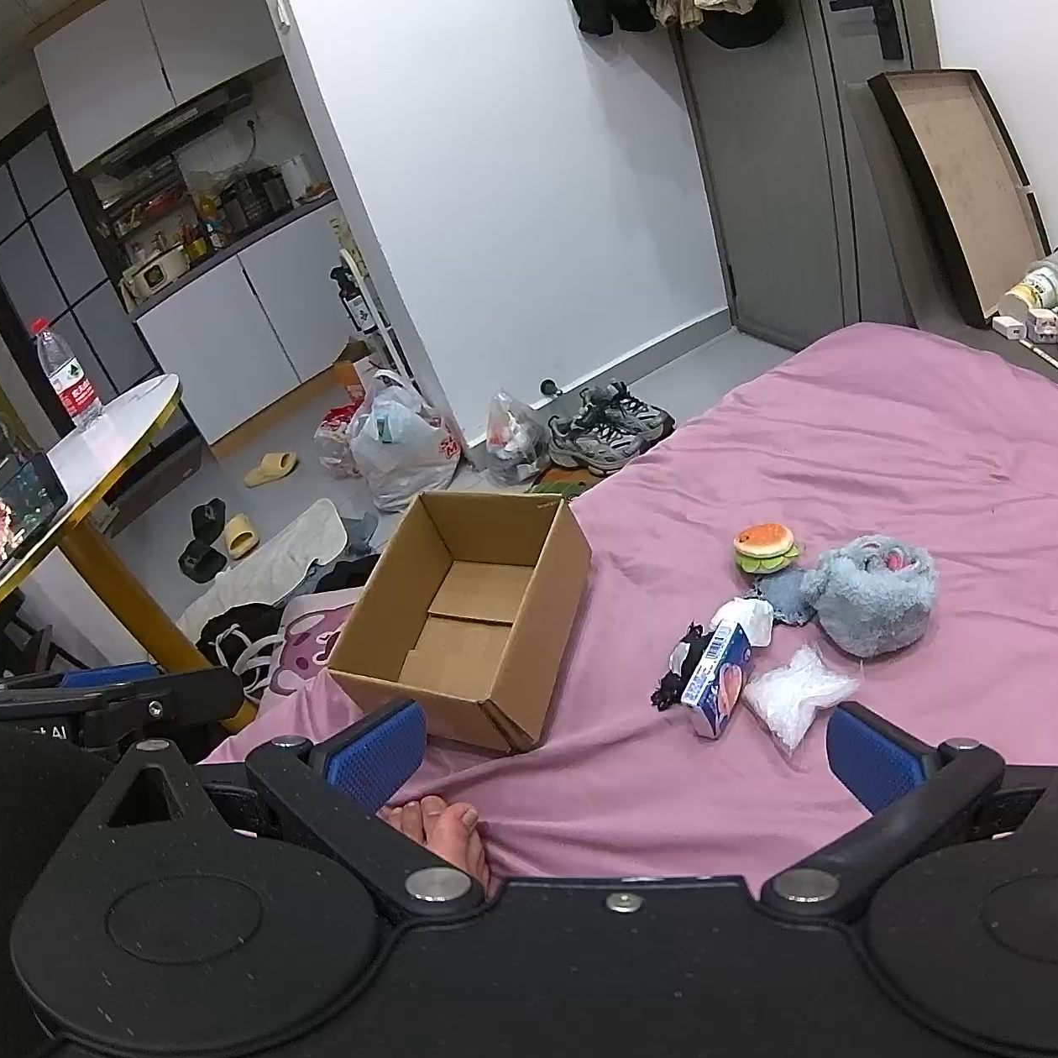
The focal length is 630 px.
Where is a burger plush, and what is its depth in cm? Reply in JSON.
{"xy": [765, 546], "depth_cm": 50.4}
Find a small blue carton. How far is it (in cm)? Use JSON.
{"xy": [717, 680], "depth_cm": 41.9}
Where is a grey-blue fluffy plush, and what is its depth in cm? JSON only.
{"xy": [875, 596], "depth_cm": 40.7}
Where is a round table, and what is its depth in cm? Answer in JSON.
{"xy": [117, 432], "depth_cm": 66.3}
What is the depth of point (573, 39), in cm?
113.8
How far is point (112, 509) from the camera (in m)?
2.272
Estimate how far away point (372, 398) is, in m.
1.544
